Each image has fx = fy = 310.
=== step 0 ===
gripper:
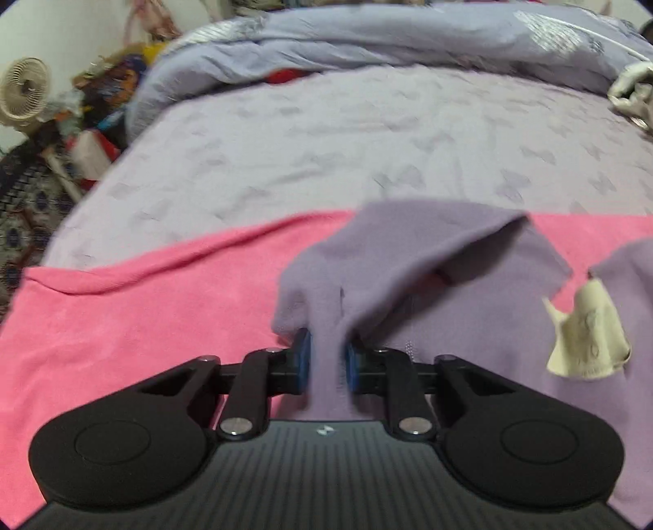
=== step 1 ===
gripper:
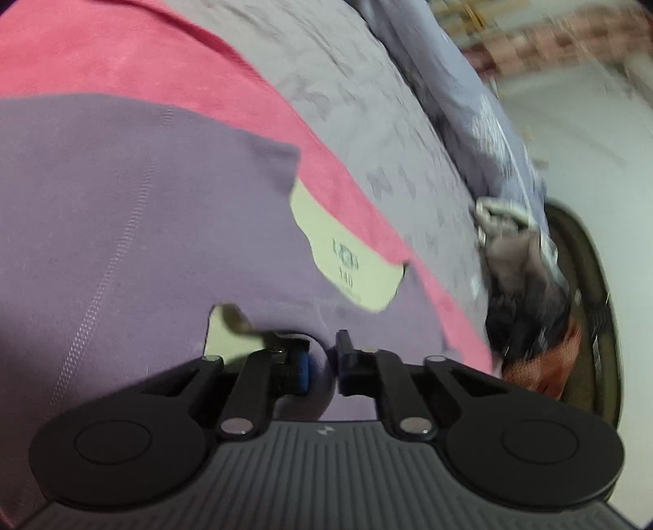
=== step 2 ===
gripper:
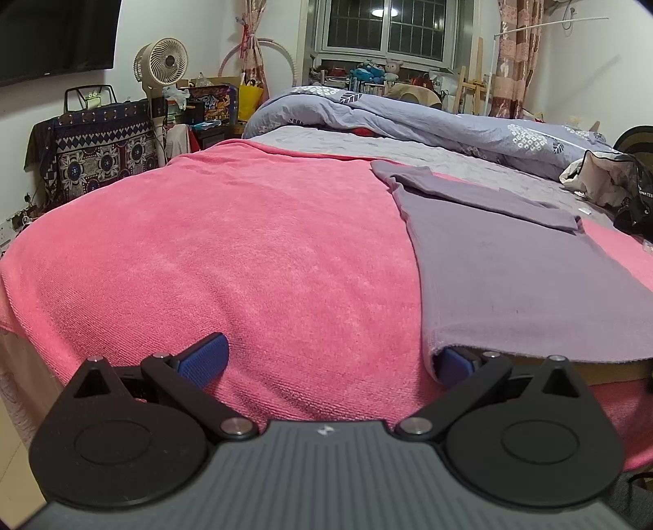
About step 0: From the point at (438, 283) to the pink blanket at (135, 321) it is 8.4 in.
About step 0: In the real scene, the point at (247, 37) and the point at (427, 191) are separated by 23.1 in, point to point.
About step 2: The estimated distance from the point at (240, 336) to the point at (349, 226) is 6.5 in.
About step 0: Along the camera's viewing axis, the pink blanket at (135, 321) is 7.7 in out.
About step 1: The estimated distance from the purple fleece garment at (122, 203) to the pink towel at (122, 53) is 3.4 in.
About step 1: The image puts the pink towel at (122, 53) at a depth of 3.7 in.
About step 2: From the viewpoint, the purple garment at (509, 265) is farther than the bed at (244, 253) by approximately 1.4 in.
